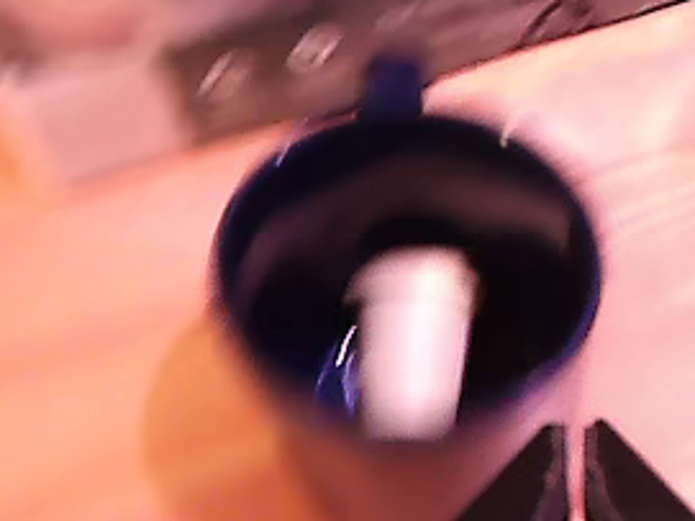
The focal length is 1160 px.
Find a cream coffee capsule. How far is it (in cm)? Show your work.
Pixel: (409, 342)
Endpoints: (357, 343), (468, 343)
Apparent size = 468 − 357 = 111 px
Real size ≈ 3.0 cm
Distance = focal length × real size / apparent size = 1160 × 3.0 / 111 = 31.4 cm
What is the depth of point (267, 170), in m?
0.253
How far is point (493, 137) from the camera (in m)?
0.264
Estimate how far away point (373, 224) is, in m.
0.291
